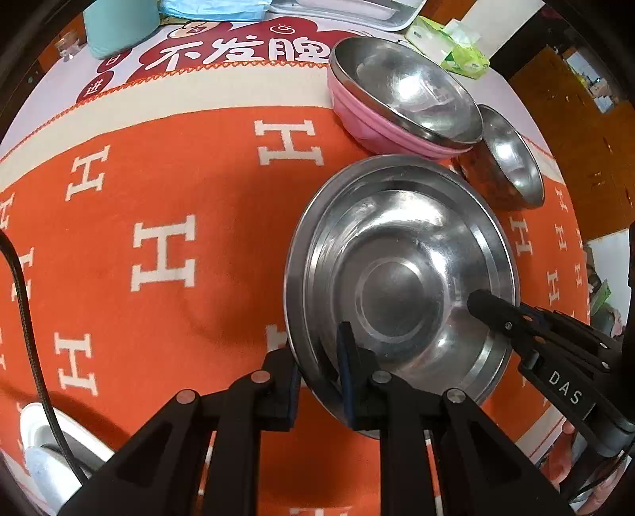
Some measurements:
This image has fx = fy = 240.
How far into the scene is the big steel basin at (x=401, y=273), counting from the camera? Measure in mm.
153 millimetres.
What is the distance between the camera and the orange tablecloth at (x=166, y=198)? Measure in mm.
136 millimetres.
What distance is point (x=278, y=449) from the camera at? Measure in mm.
123 millimetres.
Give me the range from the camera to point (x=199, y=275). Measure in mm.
133 millimetres.
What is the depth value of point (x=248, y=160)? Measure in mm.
152 millimetres.
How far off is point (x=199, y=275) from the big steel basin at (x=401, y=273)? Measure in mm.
127 millimetres.
